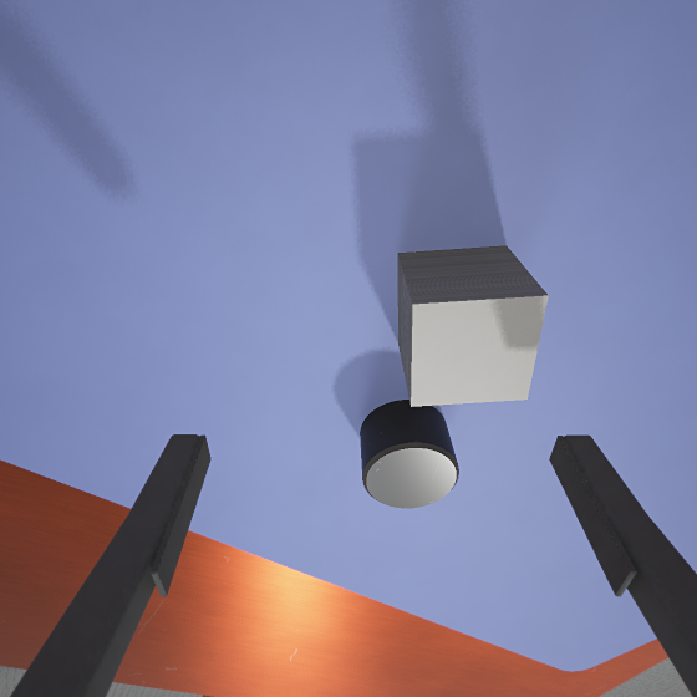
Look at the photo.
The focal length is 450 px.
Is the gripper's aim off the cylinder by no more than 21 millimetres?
no
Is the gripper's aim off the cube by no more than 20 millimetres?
no
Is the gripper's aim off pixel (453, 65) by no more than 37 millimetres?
no
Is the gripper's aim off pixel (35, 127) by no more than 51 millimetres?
no
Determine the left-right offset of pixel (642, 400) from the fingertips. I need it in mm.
right: 119 millimetres
